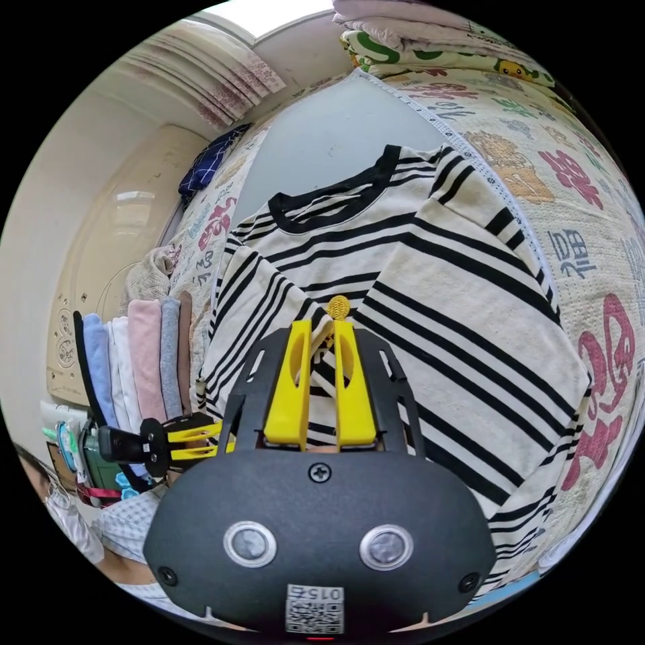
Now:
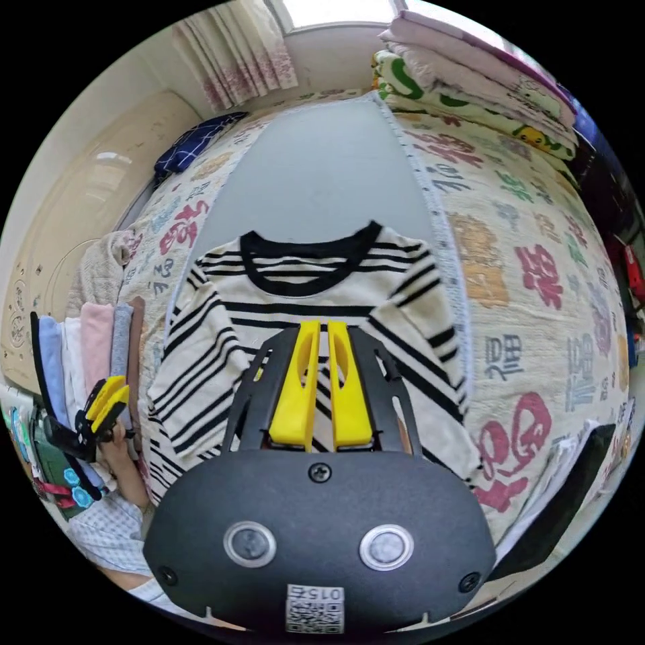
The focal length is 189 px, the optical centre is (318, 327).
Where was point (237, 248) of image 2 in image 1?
[267, 210]
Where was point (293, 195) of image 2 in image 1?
[311, 158]
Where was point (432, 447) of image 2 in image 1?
[533, 363]
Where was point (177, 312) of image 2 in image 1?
[220, 282]
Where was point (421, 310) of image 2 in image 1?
[467, 199]
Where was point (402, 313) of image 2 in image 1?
[447, 208]
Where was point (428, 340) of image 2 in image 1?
[487, 227]
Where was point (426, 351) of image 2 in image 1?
[490, 239]
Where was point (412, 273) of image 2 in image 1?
[443, 166]
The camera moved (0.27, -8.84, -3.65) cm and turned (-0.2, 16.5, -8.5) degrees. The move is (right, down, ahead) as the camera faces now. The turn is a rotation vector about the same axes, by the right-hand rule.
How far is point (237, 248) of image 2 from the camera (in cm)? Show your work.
Match in image 1: (267, 210)
Lens distortion: too large to triangulate
Estimated depth ≈ 29.5 cm
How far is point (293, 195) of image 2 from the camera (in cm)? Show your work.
Match in image 1: (311, 158)
Lens distortion: too large to triangulate
Estimated depth ≈ 32.6 cm
